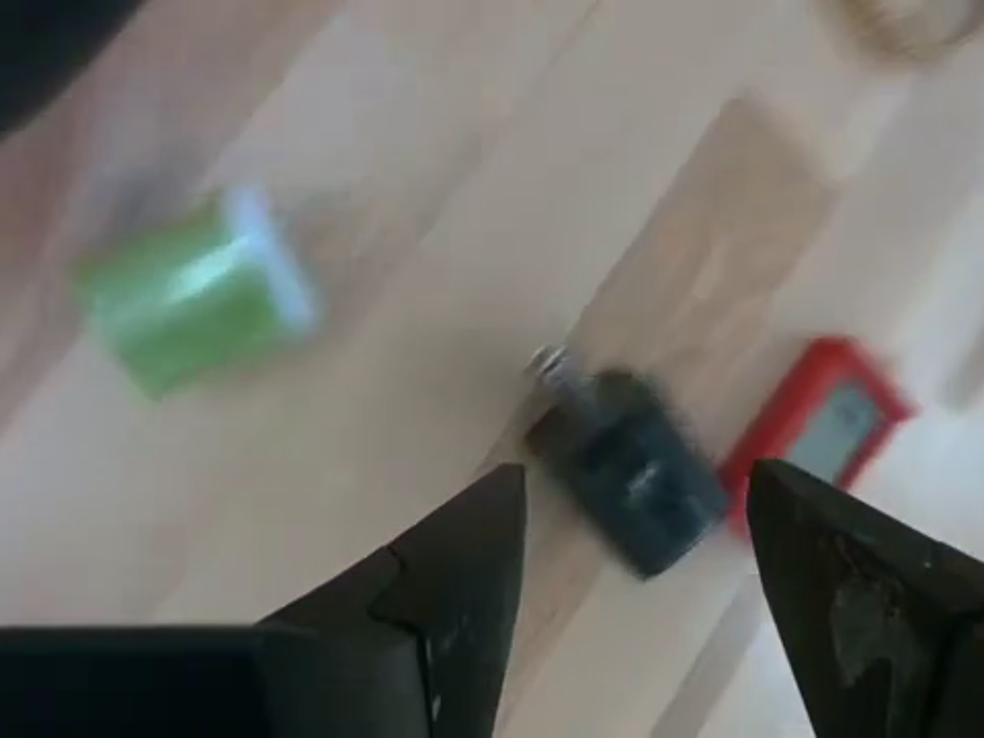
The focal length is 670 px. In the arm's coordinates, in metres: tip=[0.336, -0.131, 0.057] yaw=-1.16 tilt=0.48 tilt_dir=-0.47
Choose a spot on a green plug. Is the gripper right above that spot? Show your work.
Green plug: pixel (191, 298)
Going straight down, the gripper lands at: (563, 453)
Offset right in the image: about -0.071 m
Offset up in the image: about 0.033 m
Image right, in the arm's axes = (cos(yaw), sin(yaw)) = (cos(-1.16), sin(-1.16)) = (0.399, -0.917)
Image up, in the arm's axes = (-sin(yaw), cos(yaw)) = (0.917, 0.399)
Move = offset right * image right + offset up * image up = -0.071 * (0.399, -0.917) + 0.033 * (0.917, 0.399) = (0.002, 0.078) m
Goal = tip + move = (0.336, -0.131) + (0.002, 0.078) = (0.338, -0.053) m
Distance to move = sqrt(0.002^2 + 0.078^2) = 0.078 m
Lined up (within 0.02 m)? 0.078 >= 0.02, so no
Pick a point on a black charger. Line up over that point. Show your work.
Black charger: pixel (632, 482)
Going straight down, the gripper lands at: (563, 453)
Offset right in the image: about 0.013 m
Offset up in the image: about -0.007 m
Image right, in the arm's axes = (cos(yaw), sin(yaw)) = (cos(-1.16), sin(-1.16)) = (0.399, -0.917)
Image up, in the arm's axes = (-sin(yaw), cos(yaw)) = (0.917, 0.399)
Move = offset right * image right + offset up * image up = 0.013 * (0.399, -0.917) + (-0.007) * (0.917, 0.399) = (-0.001, -0.015) m
Goal = tip + move = (0.336, -0.131) + (-0.001, -0.015) = (0.335, -0.146) m
Distance to move = sqrt((-0.001)^2 + (-0.015)^2) = 0.015 m
Already lined up (within 0.02 m)? 0.015 < 0.02, so yes
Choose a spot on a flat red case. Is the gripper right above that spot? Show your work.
Flat red case: pixel (816, 421)
Going straight down, the gripper lands at: (563, 453)
Offset right in the image: about 0.081 m
Offset up in the image: about 0.002 m
Image right, in the arm's axes = (cos(yaw), sin(yaw)) = (cos(-1.16), sin(-1.16)) = (0.399, -0.917)
Image up, in the arm's axes = (-sin(yaw), cos(yaw)) = (0.917, 0.399)
Move = offset right * image right + offset up * image up = 0.081 * (0.399, -0.917) + 0.002 * (0.917, 0.399) = (0.034, -0.073) m
Goal = tip + move = (0.336, -0.131) + (0.034, -0.073) = (0.370, -0.204) m
Distance to move = sqrt(0.034^2 + (-0.073)^2) = 0.081 m
Lined up (within 0.02 m)? 0.081 >= 0.02, so no
